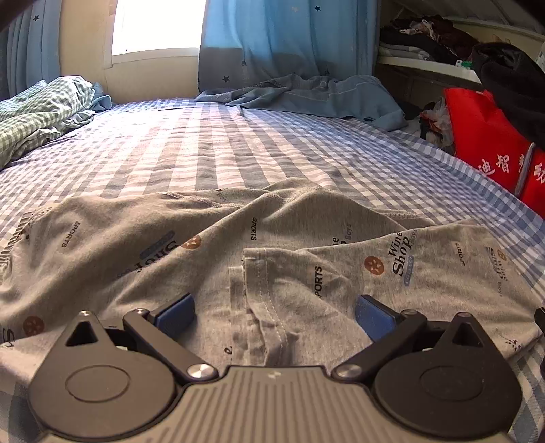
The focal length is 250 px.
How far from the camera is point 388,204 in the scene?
1.009 ft

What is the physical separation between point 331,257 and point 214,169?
22.6cm

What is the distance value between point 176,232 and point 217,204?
0.055 metres

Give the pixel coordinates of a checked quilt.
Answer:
(41, 109)

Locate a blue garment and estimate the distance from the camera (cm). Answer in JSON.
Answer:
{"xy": [317, 94], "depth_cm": 106.4}

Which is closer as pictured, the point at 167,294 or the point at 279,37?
the point at 167,294

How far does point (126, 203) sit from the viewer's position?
0.188m

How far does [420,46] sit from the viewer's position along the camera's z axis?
0.798 meters

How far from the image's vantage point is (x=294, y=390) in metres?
0.053

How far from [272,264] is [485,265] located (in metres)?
0.226

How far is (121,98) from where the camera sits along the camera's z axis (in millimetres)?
980

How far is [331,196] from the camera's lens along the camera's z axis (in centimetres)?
22.3

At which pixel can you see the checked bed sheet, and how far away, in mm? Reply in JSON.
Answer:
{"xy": [191, 147], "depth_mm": 415}

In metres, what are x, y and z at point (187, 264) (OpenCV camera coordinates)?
(-0.062, 0.020, 0.171)

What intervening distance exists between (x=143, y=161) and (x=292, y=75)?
1104 mm

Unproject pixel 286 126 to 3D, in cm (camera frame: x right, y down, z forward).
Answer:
(3.2, -29.2, 63.1)

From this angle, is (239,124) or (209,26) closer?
(239,124)

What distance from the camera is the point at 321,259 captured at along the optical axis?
0.177 m

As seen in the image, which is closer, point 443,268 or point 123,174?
point 443,268

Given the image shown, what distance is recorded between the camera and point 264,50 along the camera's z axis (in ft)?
3.413
